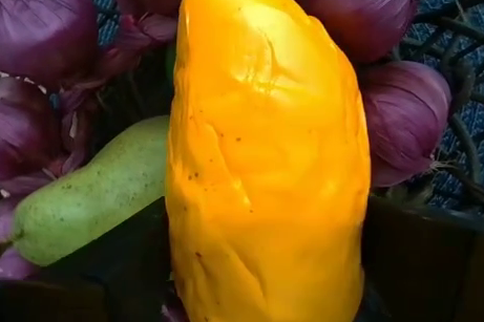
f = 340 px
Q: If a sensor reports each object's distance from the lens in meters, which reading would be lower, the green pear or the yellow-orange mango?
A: the yellow-orange mango
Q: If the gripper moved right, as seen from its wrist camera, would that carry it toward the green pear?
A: no
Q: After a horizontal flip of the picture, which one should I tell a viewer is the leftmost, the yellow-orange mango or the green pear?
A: the yellow-orange mango
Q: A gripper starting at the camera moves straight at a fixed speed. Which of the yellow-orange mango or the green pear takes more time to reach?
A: the green pear
